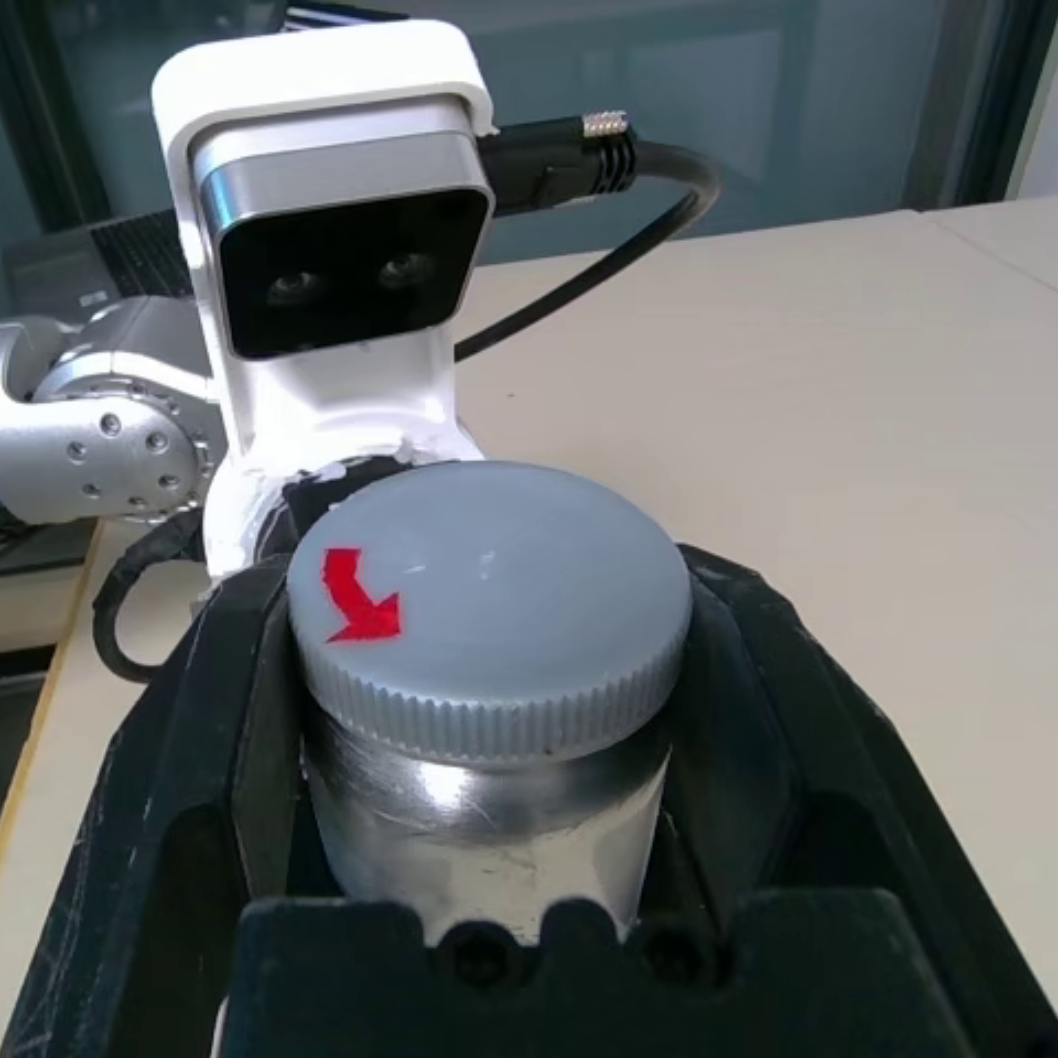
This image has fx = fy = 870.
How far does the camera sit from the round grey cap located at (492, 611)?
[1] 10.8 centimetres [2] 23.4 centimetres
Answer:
1
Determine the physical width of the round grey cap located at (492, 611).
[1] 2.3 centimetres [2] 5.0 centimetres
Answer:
2
